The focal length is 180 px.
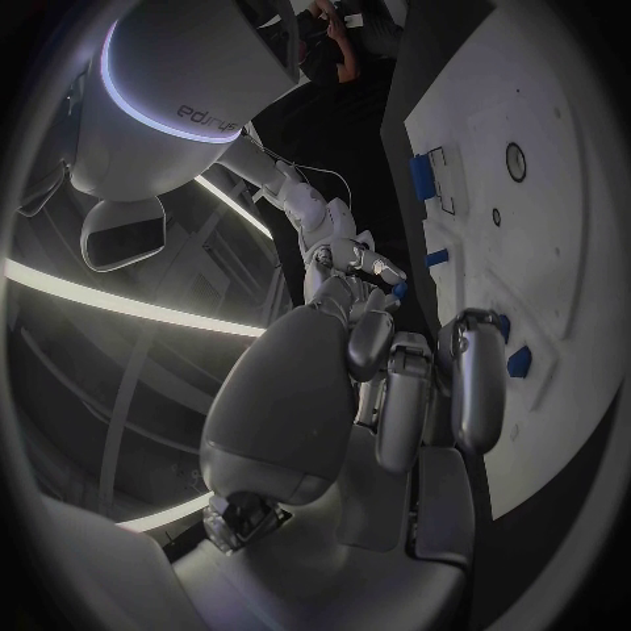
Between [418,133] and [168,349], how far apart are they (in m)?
2.637

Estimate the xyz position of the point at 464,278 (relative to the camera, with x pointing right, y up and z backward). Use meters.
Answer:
(0.201, 0.042, -0.191)

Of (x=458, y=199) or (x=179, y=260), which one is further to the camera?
(x=179, y=260)

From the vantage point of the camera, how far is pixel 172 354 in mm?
1830

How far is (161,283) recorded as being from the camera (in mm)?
1870

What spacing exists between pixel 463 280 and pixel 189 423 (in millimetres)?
2839

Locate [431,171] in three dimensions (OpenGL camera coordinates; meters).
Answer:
(0.156, 0.158, -0.181)

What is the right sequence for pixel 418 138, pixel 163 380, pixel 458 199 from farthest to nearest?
1. pixel 163 380
2. pixel 418 138
3. pixel 458 199

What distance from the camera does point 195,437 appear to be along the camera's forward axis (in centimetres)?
192.3

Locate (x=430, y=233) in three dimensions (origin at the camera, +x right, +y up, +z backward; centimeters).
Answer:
(20.3, 12.0, -26.8)

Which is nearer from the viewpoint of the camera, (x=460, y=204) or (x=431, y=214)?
(x=460, y=204)

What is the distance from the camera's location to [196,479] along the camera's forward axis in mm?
1808

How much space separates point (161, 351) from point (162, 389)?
14.90 inches

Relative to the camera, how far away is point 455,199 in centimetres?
13.8

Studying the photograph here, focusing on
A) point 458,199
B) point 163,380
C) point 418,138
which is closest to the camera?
point 458,199

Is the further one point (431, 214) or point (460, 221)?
point (431, 214)

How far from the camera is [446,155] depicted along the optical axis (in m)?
0.123

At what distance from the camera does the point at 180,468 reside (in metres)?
1.674

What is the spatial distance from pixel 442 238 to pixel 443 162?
0.366 ft

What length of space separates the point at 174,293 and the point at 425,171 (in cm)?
286.0

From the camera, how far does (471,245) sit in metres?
0.150

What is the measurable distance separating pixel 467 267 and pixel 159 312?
1.743 meters

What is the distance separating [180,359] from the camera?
6.315 feet
